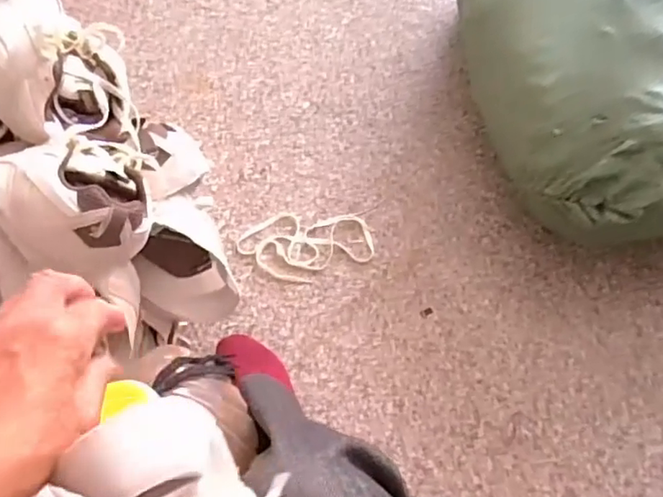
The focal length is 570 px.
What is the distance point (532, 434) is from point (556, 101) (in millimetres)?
462

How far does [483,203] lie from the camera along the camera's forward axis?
984mm

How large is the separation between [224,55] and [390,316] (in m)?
0.64

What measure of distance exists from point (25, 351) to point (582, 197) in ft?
2.34

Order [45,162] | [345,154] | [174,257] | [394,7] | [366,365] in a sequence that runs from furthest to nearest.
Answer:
[394,7] → [345,154] → [366,365] → [174,257] → [45,162]

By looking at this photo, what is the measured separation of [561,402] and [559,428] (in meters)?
0.04

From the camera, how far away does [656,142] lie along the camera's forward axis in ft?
2.38

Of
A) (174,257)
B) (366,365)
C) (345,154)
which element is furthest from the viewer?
(345,154)

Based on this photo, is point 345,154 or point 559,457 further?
point 345,154

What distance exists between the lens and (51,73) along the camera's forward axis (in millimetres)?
525

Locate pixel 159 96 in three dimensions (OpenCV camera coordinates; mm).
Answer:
(-336, -298, 1088)

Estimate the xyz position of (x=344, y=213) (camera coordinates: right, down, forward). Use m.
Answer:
(0.022, -0.059, 0.974)

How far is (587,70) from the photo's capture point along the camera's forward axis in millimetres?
781

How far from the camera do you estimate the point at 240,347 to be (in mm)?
818

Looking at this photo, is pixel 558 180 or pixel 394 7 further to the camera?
pixel 394 7

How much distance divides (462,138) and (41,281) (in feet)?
2.88

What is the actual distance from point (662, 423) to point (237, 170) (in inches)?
30.16

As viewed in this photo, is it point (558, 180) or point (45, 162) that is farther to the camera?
point (558, 180)

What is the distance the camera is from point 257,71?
1130 mm

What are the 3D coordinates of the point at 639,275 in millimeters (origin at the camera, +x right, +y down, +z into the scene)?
(490, 43, 931)

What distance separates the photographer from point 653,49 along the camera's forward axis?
0.77 metres

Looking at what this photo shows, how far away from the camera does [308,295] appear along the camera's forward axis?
0.90 m

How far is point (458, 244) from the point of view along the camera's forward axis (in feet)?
3.10
